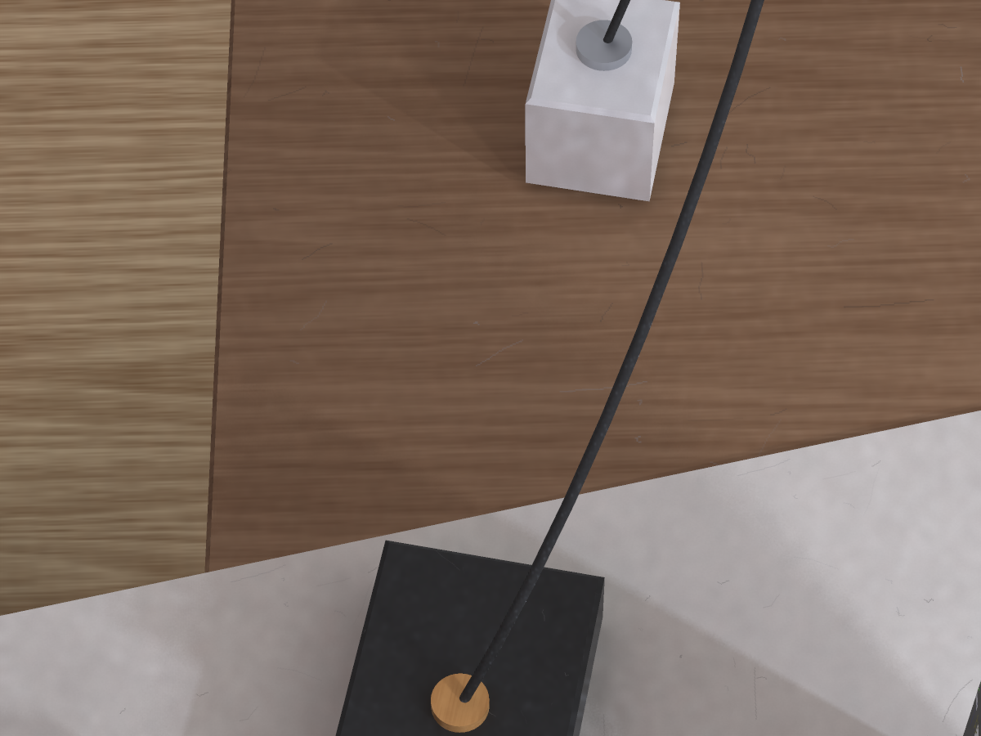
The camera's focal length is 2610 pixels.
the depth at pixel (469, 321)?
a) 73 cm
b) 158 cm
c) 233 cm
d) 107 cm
d
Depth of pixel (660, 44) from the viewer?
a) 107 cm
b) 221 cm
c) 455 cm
a
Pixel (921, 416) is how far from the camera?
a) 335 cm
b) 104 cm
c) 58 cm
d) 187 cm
b
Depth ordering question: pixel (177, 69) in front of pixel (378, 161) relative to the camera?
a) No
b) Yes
a
